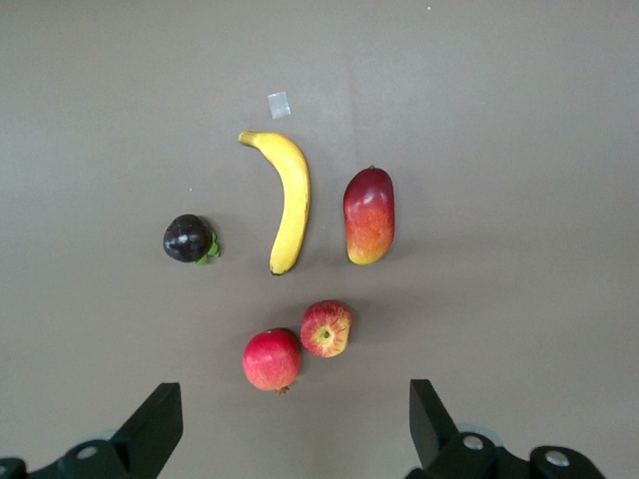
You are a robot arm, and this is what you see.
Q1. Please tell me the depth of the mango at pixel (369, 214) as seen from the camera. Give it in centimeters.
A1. 45.7 cm

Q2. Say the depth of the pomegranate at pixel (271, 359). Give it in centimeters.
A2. 49.3 cm

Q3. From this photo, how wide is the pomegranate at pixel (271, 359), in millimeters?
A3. 77 mm

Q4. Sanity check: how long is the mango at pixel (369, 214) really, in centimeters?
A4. 11.7 cm

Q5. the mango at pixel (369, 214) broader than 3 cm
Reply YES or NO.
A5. YES

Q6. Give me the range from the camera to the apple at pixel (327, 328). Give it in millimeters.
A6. 484 mm

